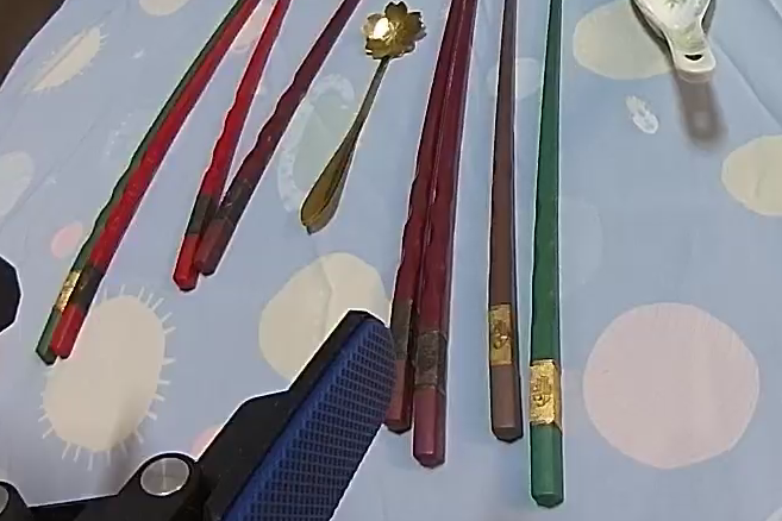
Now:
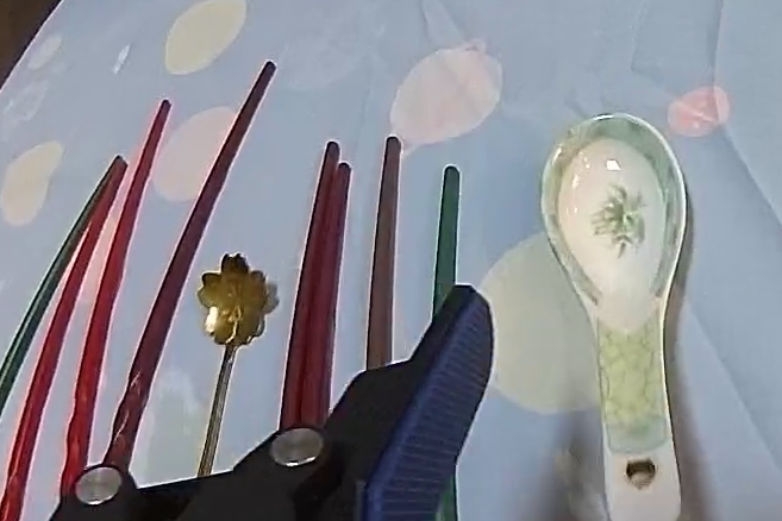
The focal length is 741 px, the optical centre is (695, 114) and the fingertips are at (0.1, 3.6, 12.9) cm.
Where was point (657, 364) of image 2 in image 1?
[695, 47]
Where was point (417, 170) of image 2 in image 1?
out of view
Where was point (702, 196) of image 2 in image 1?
out of view
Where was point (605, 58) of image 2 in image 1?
out of view
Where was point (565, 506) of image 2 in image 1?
[631, 120]
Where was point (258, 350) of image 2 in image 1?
[409, 60]
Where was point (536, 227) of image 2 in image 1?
out of view
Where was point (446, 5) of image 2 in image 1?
out of view
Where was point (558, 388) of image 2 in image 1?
[630, 68]
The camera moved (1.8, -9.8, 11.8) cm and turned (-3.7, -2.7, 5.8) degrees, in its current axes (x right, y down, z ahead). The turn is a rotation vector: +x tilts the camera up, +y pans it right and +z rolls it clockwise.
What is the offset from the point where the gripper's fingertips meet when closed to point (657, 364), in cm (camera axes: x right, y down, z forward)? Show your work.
Match in image 1: (695, 47)
Lens distortion: small
Without the rotation = (695, 47) rotated by (3.7, 2.7, -5.8) degrees = (721, -3)
Parallax in y = -3 − 364 = -367 px
Pixels from centre = -3 − 114 = -117 px
Depth = (focal length × move down − pixels from centre × move ahead) / parallax = (741 × (-9.8) − (-117) × 11.8) / (-367) = (-7261.8 − (-1380.6)) / (-367) = -5881.2 / (-367) = 16.0 cm
Right of the camera ≈ -0.9 cm
Down from the camera ≈ 5.6 cm
From the fingertips = (right, down, depth) − fingertips = (-0.9, 5.6, 16.0) − (0.1, 3.6, 12.9) = (-1.0, 2.0, 3.1) cm
Between the fingers? no
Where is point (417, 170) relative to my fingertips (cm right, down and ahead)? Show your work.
Match in image 1: out of view, so can't triangulate
Estimated depth ≈ 21.7 cm
Right of the camera ≈ -8.6 cm
Down from the camera ≈ 1.7 cm
From the fingertips = (right, down, depth) − fingertips = (-8.6, 1.7, 21.7) − (0.1, 3.6, 12.9) = (-8.7, -1.9, 8.8) cm
Between the fingers? no
